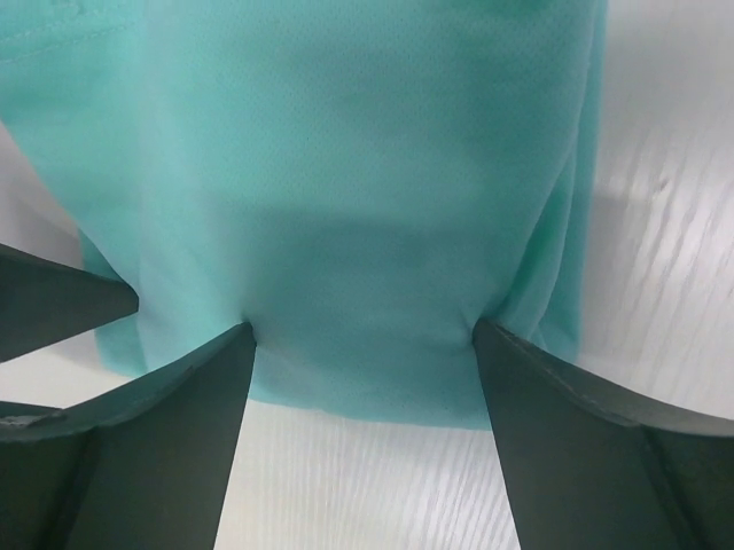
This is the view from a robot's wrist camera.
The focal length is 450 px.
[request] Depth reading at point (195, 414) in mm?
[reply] 101 mm
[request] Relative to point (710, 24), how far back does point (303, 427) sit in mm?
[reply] 73 mm
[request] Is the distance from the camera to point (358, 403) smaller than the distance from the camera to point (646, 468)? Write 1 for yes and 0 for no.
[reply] 0
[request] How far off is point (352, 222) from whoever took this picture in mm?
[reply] 154 mm
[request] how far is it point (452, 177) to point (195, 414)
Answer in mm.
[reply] 100 mm
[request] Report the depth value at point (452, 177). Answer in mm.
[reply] 143 mm
